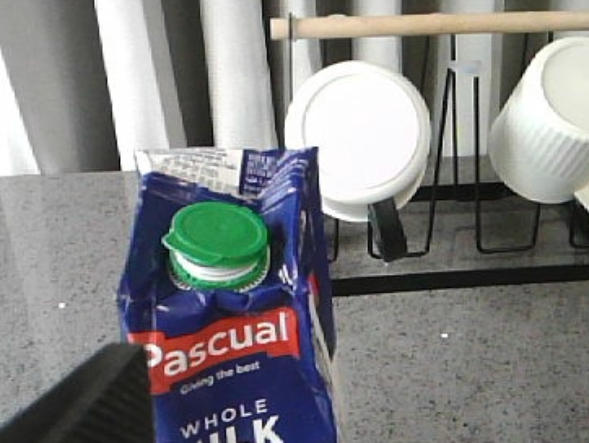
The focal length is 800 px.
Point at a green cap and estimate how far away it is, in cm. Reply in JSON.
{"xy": [217, 246], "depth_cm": 24.6}
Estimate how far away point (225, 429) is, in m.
0.259
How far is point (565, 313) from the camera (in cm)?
52.7
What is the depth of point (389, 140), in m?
0.461
